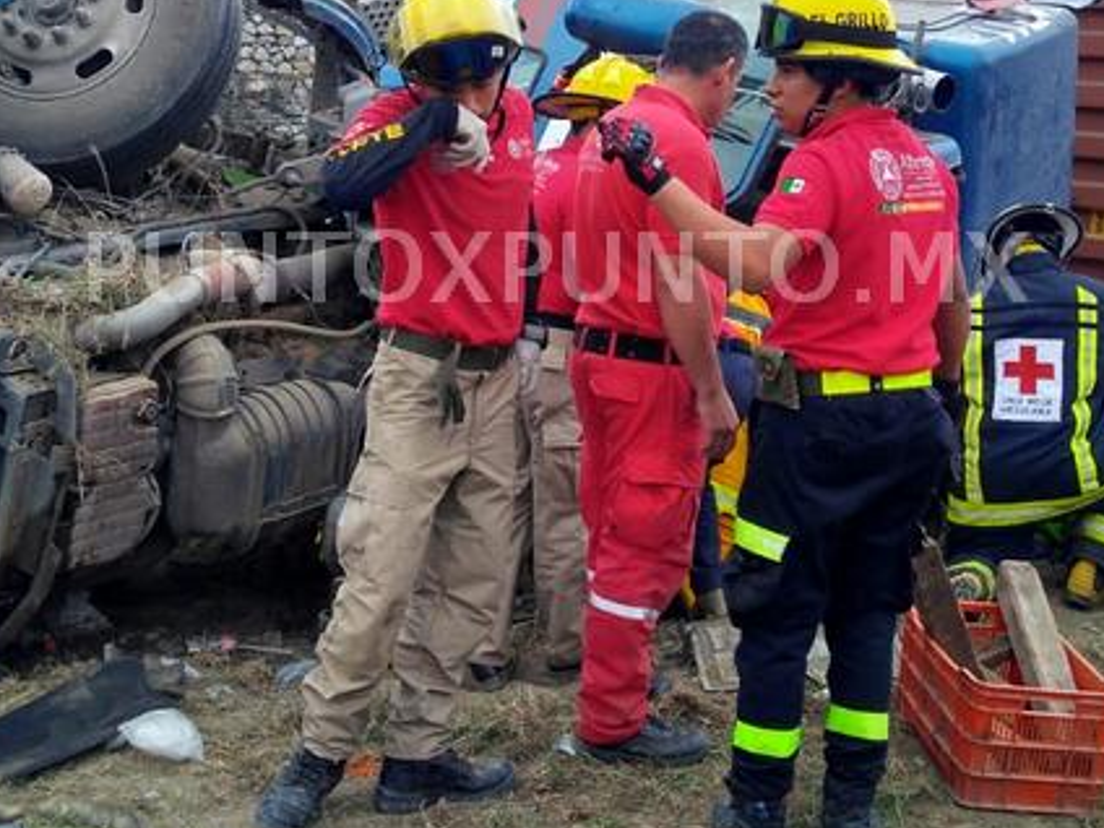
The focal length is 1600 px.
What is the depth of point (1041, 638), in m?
3.926
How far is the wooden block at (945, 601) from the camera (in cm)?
391.4
